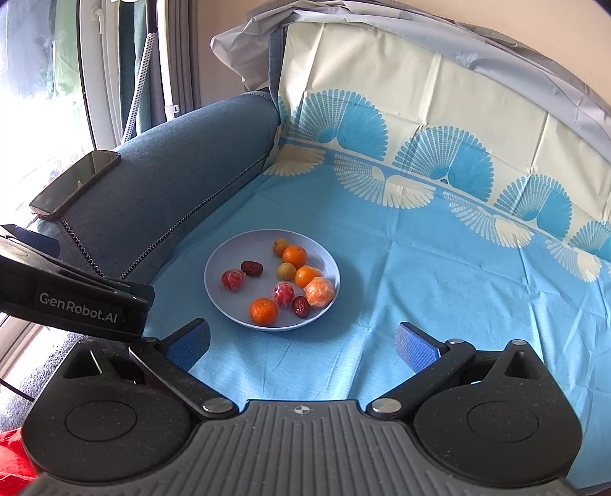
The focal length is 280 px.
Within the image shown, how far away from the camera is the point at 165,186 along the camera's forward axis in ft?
1.327

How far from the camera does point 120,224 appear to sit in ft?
1.087

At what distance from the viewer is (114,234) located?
32.3 cm

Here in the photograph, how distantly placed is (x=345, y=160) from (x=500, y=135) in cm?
41.4

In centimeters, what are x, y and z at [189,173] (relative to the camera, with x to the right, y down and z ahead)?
(-19.6, -14.2, 45.0)

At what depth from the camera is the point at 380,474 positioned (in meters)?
0.037

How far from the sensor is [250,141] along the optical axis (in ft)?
1.963

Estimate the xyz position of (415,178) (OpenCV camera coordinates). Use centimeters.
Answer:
(28.2, -19.5, 66.8)

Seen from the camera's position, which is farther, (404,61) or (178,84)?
(178,84)

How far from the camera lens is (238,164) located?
57.7cm

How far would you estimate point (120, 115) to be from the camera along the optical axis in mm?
834

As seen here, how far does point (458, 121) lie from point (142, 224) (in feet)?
2.288

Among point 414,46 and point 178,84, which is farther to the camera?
point 178,84

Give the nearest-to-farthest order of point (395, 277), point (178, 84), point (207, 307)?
point (207, 307) → point (395, 277) → point (178, 84)

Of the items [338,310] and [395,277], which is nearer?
[338,310]

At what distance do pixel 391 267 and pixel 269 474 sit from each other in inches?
18.01

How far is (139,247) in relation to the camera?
364 mm

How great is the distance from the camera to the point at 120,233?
0.332 m

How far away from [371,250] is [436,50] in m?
0.508

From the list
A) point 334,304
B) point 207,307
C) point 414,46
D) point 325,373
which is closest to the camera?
point 325,373

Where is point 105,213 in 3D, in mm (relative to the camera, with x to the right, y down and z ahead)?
(-265, -57, 313)

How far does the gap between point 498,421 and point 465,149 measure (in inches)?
28.16

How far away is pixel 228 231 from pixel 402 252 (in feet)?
1.025
